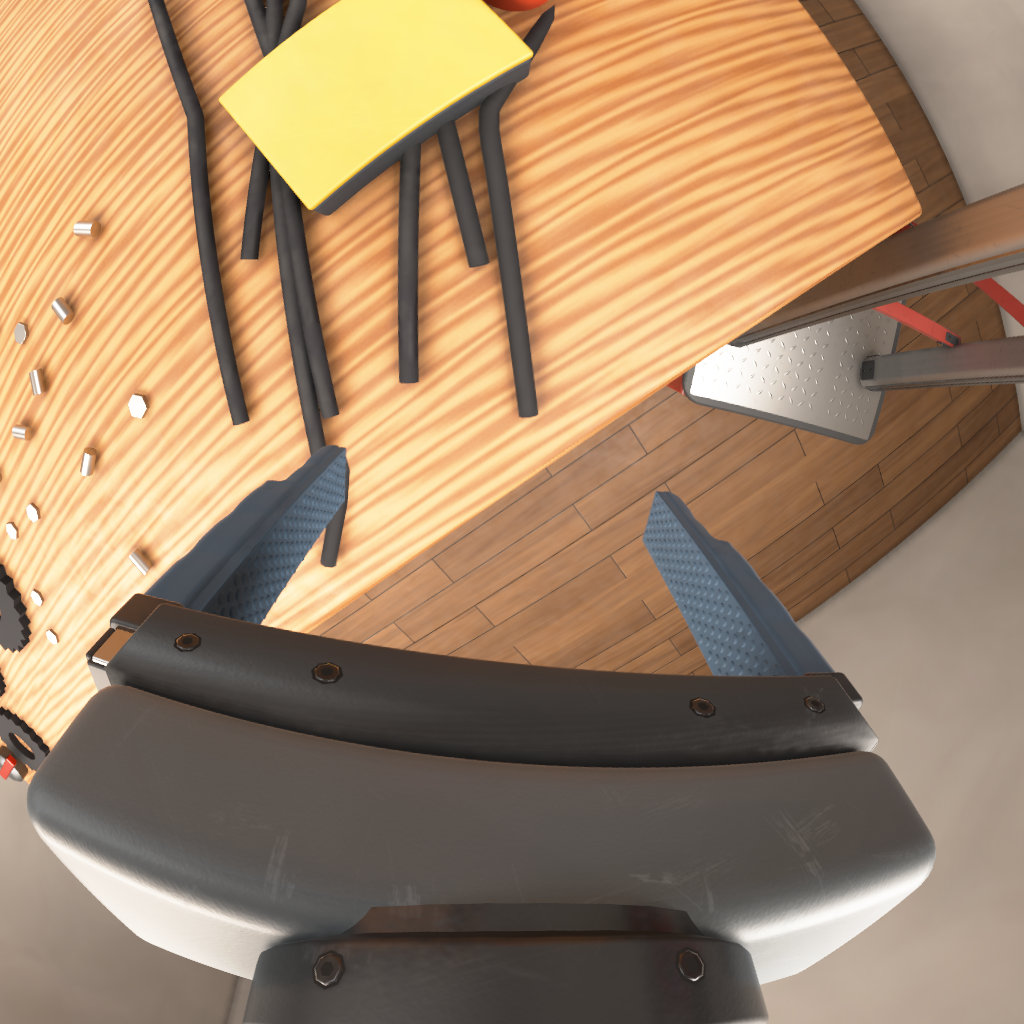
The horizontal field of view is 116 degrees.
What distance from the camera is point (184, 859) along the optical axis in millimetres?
36

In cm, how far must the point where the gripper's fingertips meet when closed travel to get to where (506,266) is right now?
22.8

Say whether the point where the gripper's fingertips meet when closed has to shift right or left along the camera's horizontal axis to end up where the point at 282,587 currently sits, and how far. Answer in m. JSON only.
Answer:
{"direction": "left", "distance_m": 0.064}

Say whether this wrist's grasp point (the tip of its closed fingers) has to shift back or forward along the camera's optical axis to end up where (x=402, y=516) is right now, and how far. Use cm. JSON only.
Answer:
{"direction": "forward", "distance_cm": 23.7}

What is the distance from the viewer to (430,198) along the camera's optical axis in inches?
13.33

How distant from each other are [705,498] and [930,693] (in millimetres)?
824

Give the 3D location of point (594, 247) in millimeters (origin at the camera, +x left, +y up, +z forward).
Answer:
(-65, 207, 358)

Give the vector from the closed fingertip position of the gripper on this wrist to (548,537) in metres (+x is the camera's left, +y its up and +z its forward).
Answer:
(-0.098, -0.072, 1.077)

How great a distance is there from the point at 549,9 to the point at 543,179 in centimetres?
16.6

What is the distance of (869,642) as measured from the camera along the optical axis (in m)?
1.184

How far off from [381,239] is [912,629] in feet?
5.086

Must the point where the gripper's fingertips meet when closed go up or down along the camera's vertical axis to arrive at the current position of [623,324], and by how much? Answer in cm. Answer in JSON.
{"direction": "up", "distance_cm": 14.4}

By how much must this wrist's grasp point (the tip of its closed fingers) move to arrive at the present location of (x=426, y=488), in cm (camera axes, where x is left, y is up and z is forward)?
(6.9, 1.3, 22.7)

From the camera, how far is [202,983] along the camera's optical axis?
1211mm

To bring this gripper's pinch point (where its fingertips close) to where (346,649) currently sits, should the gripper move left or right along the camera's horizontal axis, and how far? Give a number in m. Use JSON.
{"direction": "left", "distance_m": 0.021}

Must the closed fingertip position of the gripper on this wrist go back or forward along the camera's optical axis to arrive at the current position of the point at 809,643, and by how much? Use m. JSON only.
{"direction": "back", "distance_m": 0.095}

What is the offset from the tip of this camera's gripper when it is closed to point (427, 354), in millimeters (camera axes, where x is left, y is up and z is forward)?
(62, 119, 181)

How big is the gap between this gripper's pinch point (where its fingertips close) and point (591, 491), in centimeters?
105.0

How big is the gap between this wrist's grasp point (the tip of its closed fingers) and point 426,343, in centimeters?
22.7

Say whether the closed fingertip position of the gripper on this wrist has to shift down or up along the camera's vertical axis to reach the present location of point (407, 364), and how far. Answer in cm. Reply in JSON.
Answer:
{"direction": "up", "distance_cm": 10.7}
